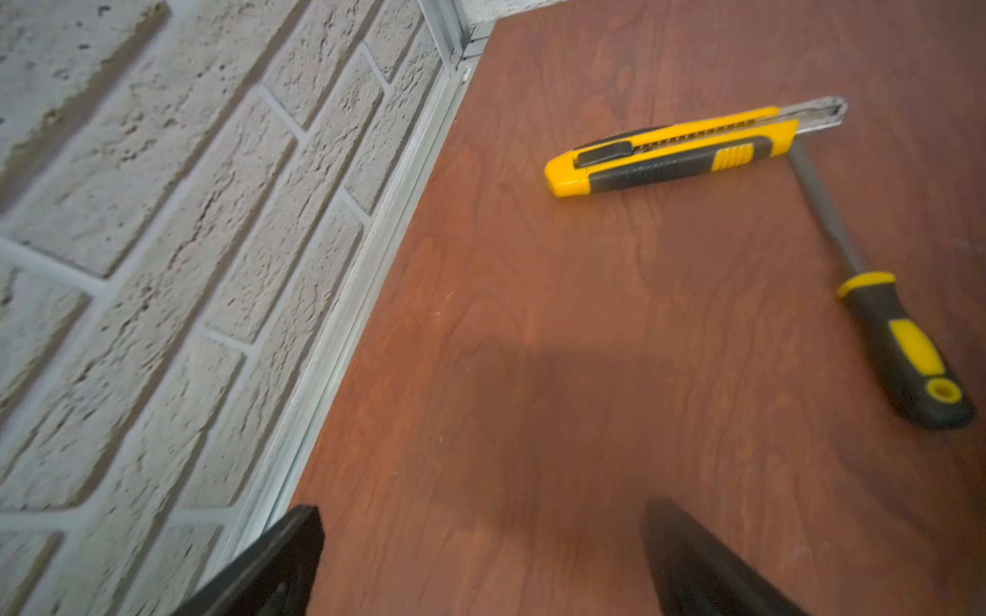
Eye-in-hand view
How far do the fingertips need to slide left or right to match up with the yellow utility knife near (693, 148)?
In the left-right direction, the yellow utility knife near (693, 148) is displaced from the claw by 12.4 cm to the right.

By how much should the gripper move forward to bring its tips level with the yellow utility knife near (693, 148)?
Ignoring sideways offset, the yellow utility knife near (693, 148) is ahead of the fingertips along the gripper's axis by 16.4 cm.

